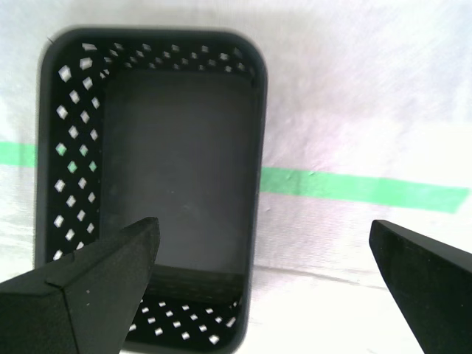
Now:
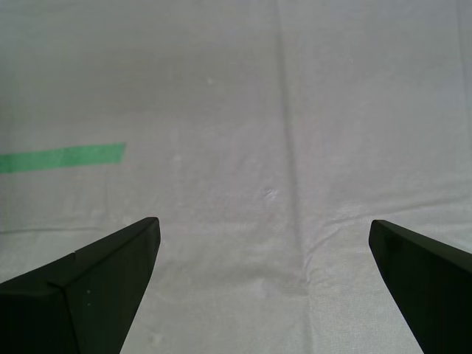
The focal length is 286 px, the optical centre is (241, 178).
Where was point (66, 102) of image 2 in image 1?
[397, 116]
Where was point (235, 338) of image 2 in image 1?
out of view
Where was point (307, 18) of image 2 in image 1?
out of view
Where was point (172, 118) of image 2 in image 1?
out of view
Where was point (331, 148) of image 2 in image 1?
out of view
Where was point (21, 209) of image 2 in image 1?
[304, 244]
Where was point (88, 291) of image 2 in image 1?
on the gripper
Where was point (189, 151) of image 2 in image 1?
out of view
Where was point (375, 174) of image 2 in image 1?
out of view
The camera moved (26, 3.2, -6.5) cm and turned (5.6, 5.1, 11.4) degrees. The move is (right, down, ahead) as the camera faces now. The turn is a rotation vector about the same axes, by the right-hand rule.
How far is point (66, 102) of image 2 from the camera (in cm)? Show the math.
In image 1: (397, 116)
Lens distortion: small
Without the rotation = (397, 116) rotated by (-5.6, -5.1, -11.4) degrees = (351, 121)
Parallax in x = 351 − 66 = 285 px
Pixels from centre = 351 − 241 = 110 px
Depth = (focal length × move right − pixels from centre × move ahead) / parallax = (286 × 26 − 110 × (-6.5)) / 285 = (7436 − (-715)) / 285 = 8151 / 285 = 28.6 cm
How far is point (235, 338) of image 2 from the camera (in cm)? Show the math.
In image 1: out of view, so can't triangulate
Depth ≈ 27.8 cm
